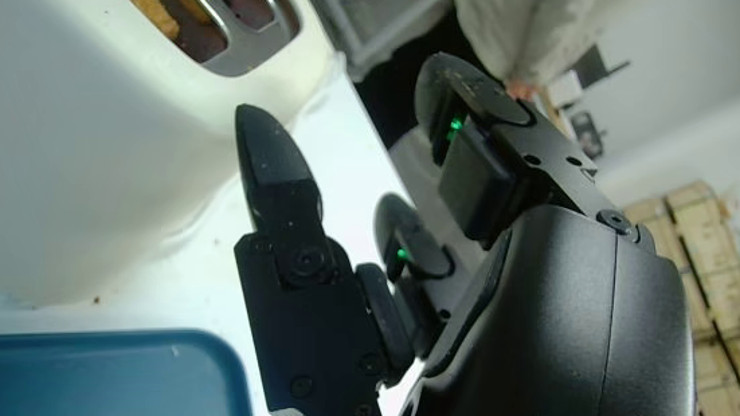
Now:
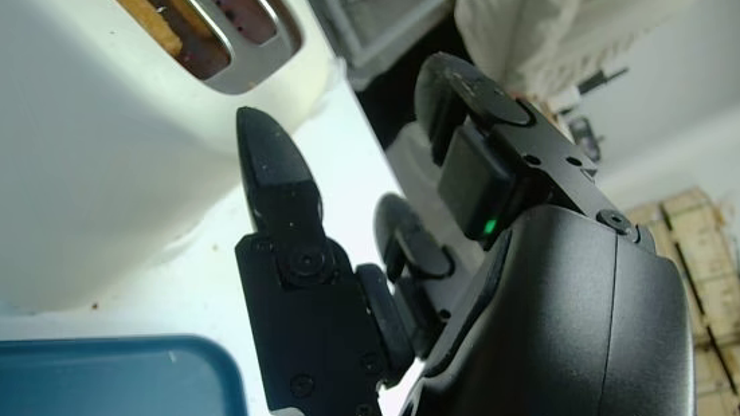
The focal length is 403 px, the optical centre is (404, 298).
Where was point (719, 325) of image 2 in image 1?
[724, 319]
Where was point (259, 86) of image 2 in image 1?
[257, 69]
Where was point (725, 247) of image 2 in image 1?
[730, 240]
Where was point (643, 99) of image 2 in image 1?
[646, 93]
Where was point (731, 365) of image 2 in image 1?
[737, 359]
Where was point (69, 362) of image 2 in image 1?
[71, 357]
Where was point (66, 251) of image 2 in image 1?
[65, 242]
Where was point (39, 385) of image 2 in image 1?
[41, 380]
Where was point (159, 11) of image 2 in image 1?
out of view
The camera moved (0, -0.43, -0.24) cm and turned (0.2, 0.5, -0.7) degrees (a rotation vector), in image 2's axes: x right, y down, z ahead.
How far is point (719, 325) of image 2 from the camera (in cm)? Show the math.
Same point in image 1: (724, 319)
Lens distortion: small
Corrected for the turn = (724, 319) rotated by (-0.2, -0.5, 0.7) degrees = (718, 324)
Shift in x = 718 − 719 = -1 px, too small to triangulate
Depth ≈ 229.9 cm
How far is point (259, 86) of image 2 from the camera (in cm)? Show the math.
Same point in image 1: (257, 69)
Lens distortion: small
Corrected for the turn = (257, 69) rotated by (-0.2, -0.5, 0.7) degrees = (256, 68)
Shift in y = 68 − 86 = -18 px
Pixels from centre = 68 − 298 = -230 px
Depth = (focal length × move down − pixels from centre × move ahead) ÷ shift = (403 × (-0.43) − (-230) × (-0.24)) ÷ (-18) = (-173.29 − 55.2) ÷ (-18) = -228.49 ÷ (-18) = 12.7 cm
